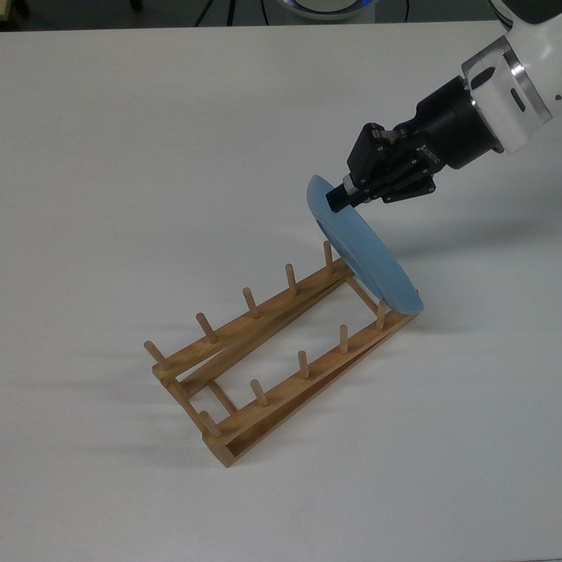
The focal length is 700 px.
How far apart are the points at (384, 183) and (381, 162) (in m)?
0.02
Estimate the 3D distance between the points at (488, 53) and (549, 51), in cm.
5.5
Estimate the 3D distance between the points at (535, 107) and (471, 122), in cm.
5.8
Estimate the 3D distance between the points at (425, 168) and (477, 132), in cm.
6.9
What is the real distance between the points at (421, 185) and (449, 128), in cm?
9.7
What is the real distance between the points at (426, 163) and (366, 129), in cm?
7.6
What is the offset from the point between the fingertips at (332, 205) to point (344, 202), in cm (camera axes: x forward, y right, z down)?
-1.6, 1.3, -0.1
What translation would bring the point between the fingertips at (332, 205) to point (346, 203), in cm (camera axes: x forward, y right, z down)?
-1.5, 1.4, -0.1
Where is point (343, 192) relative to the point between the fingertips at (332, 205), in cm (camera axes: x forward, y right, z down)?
-2.2, 1.2, -1.1
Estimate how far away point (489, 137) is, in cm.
64.2
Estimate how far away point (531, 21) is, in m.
0.60
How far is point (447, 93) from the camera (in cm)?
63.5
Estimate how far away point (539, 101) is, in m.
0.61
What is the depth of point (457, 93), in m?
0.63
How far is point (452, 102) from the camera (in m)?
0.63
